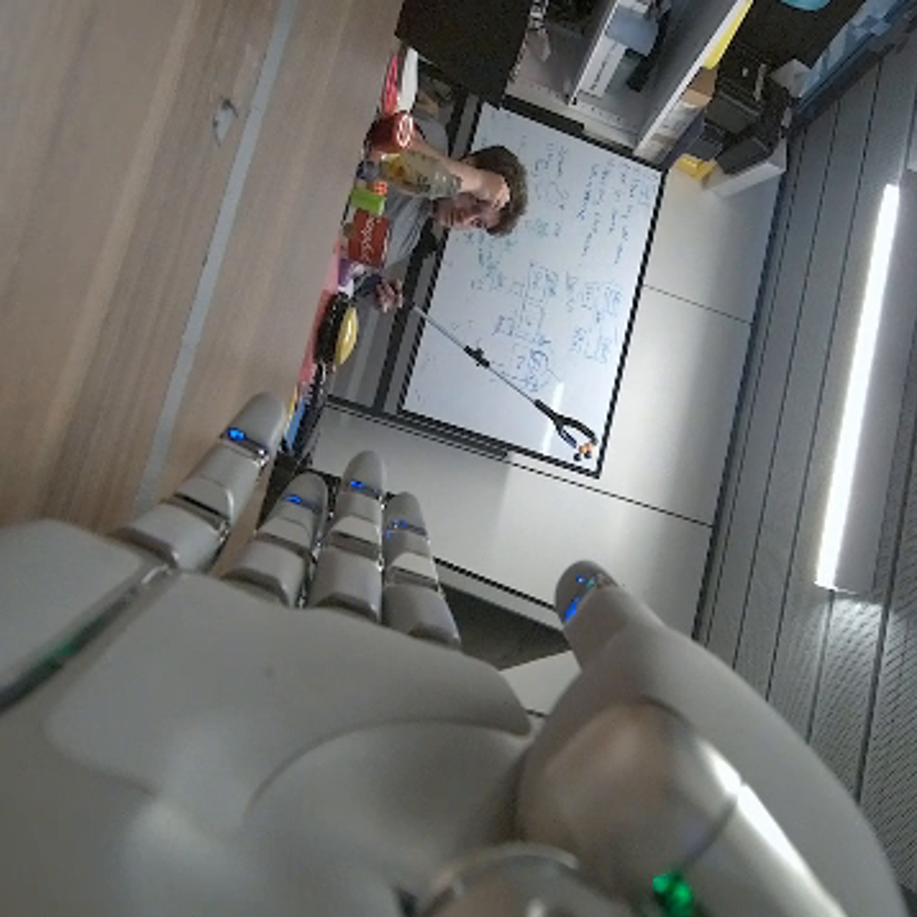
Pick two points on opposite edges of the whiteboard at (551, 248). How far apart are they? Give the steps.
Physical size: about 116.2 cm
Opposite edges: (498, 442), (582, 139)
Apparent size = sqrt((582 - 498)^2 + (442 - 139)^2) = 314 px
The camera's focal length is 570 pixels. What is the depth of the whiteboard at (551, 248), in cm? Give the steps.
Distance from the camera = focal length * physical size / apparent size = 570 * 116.2 / 314 = 210.9 cm
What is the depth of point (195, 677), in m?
0.062
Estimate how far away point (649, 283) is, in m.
2.525
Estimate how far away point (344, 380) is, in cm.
213.2
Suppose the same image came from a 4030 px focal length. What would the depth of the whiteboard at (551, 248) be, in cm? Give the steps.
Distance from the camera = focal length * physical size / apparent size = 4030 * 116.2 / 314 = 1491.4 cm
